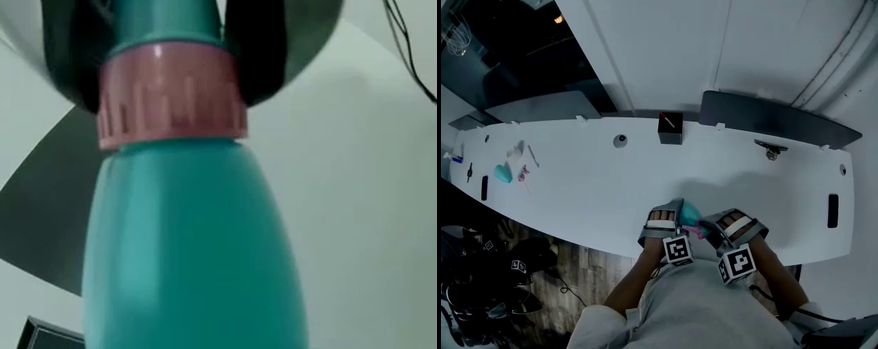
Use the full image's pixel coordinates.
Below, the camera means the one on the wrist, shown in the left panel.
In camera coordinates, the spot at pixel column 26, row 325 has a depth of twenty centimetres.
The estimated depth of the ribbed pink collar @ column 168, row 98 from the camera is six centimetres.
From where the picture was taken, the spot at pixel column 323, row 315 is about fifteen centimetres away.
The camera is separated from the spot at pixel column 200, row 273 by five centimetres.
